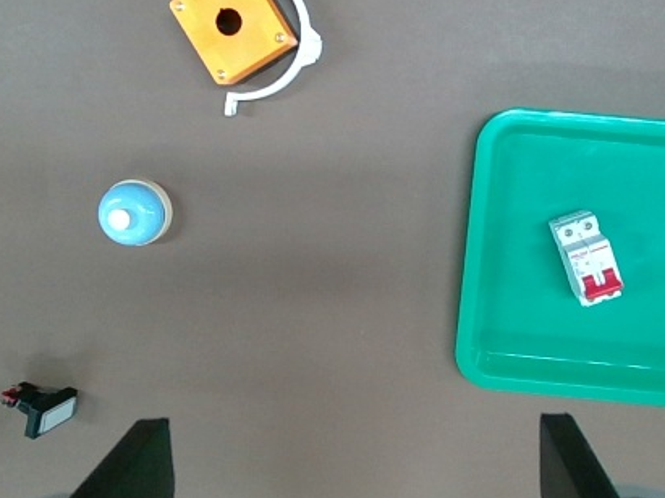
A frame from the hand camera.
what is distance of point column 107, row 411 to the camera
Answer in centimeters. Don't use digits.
Sixty-eight centimetres.
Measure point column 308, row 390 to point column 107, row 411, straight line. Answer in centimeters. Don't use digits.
Twenty-one centimetres.
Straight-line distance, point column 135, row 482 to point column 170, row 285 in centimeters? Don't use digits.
Fifty-one centimetres.
